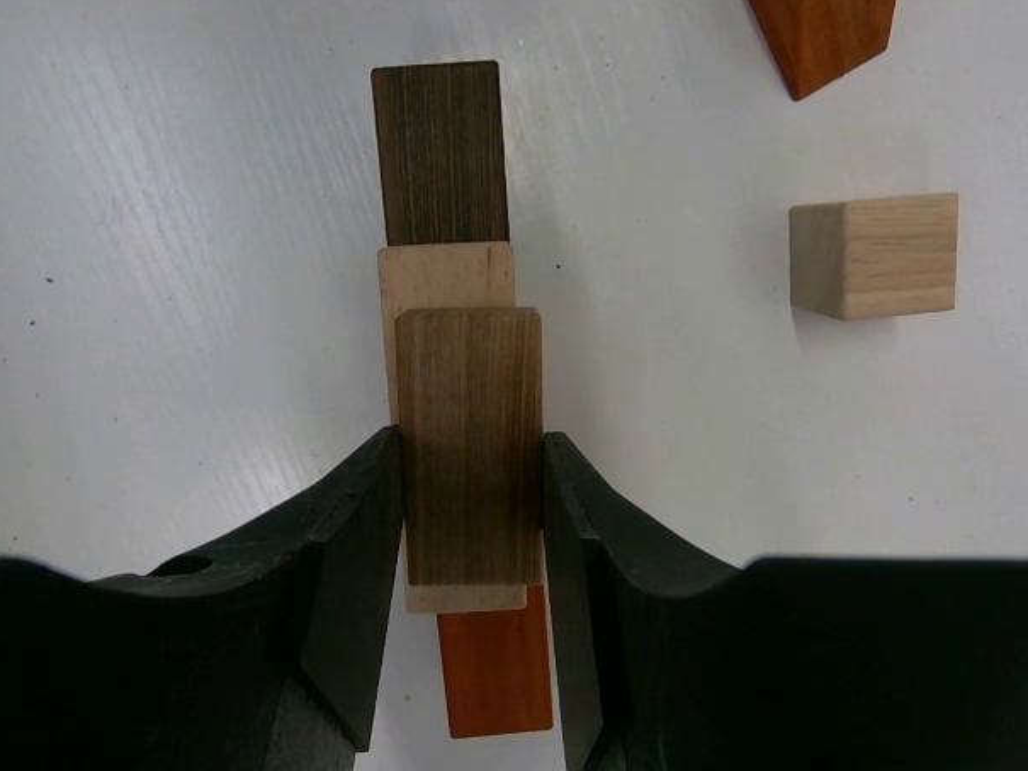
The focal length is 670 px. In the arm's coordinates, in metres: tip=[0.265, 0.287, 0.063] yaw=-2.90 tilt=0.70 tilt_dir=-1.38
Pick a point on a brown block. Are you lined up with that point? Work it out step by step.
Brown block: at (867, 257)
Where the gripper would land if lowered vertically: (473, 444)
Offset right in the picture: about 0.098 m
Offset up in the picture: about 0.042 m
Picture right, in the arm's axes = (cos(yaw), sin(yaw)) = (cos(-2.90), sin(-2.90)) = (-0.971, -0.239)
Picture up, in the arm's axes = (-sin(yaw), cos(yaw)) = (0.239, -0.971)
Move = offset right * picture right + offset up * picture up = 0.098 * (-0.971, -0.239) + 0.042 * (0.239, -0.971) = (-0.085, -0.064) m
Goal = tip + move = (0.265, 0.287) + (-0.085, -0.064) = (0.180, 0.223) m
Length of the move = sqrt((-0.085)^2 + (-0.064)^2) = 0.106 m
Lined up (within 0.02 m)? 0.106 >= 0.02, so no
